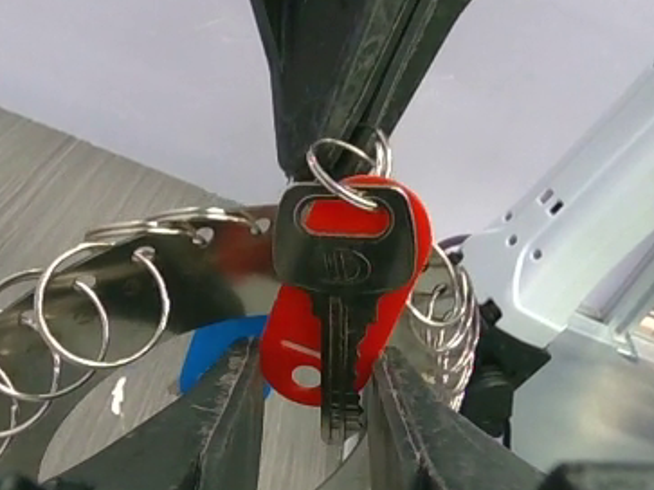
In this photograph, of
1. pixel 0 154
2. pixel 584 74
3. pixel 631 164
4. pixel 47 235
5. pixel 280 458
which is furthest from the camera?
pixel 584 74

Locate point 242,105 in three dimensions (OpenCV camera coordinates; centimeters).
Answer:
(-8.4, -13.7, 70.3)

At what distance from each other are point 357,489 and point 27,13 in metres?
0.64

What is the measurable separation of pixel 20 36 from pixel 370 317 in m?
0.67

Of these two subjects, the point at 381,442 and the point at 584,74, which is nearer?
the point at 381,442

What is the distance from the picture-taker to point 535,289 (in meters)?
0.38

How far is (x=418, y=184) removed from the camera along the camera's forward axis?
740 mm

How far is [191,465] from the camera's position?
0.262 feet

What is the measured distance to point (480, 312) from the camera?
386mm

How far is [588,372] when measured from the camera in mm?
678

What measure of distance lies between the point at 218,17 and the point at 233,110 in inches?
3.57

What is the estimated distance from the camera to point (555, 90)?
678 millimetres

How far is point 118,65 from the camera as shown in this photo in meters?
0.69

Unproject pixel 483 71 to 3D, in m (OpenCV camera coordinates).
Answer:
(0.148, -0.163, 0.673)

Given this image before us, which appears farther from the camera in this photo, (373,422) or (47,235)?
(47,235)

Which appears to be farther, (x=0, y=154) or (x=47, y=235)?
(x=0, y=154)

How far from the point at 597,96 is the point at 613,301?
232 millimetres

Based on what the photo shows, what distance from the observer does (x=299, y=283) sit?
12.9 cm

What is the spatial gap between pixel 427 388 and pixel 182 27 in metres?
0.62

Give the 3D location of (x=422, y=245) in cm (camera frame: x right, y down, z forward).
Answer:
(1.7, 0.0, 12.7)

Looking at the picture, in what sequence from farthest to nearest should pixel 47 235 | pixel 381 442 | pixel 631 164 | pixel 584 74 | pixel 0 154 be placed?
pixel 584 74 > pixel 0 154 > pixel 47 235 > pixel 631 164 > pixel 381 442

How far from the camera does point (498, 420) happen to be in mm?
411

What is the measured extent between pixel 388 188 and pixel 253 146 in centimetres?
61.3
